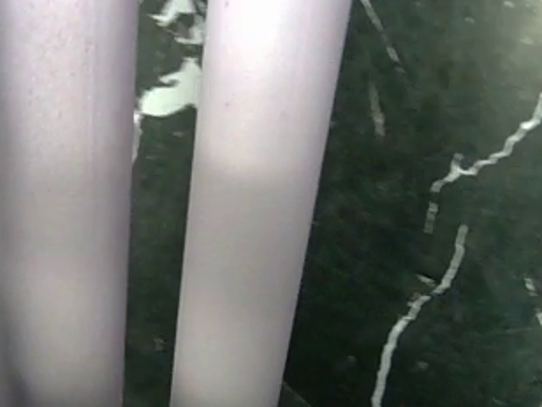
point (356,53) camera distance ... 0.145 m
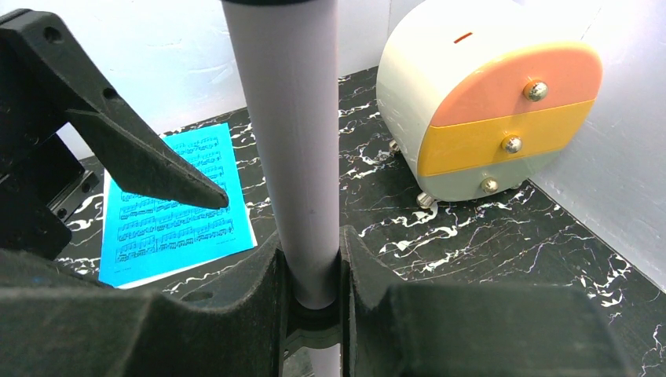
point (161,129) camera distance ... 0.657 m
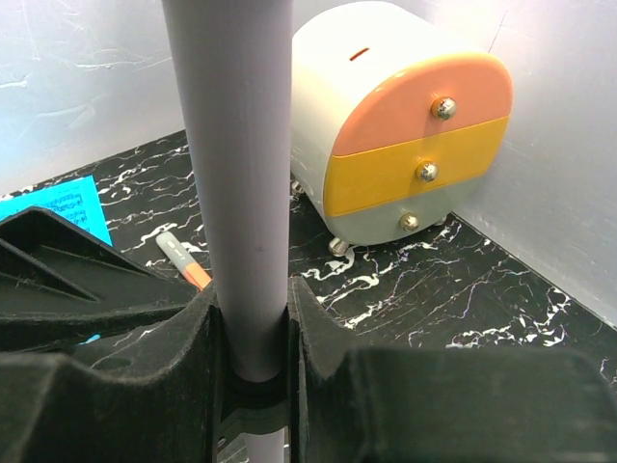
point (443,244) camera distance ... 0.572 m
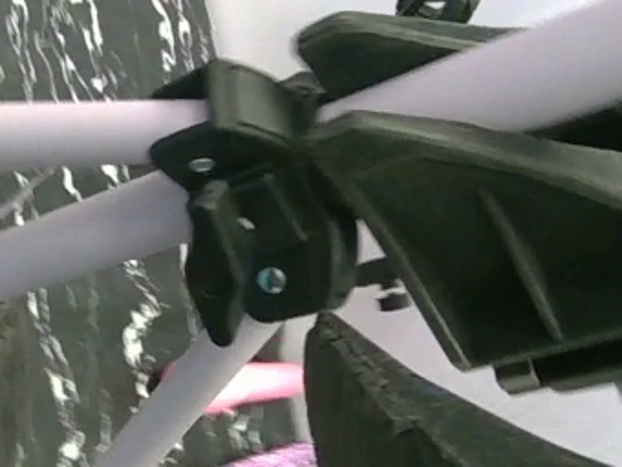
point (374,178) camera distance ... 0.156 m
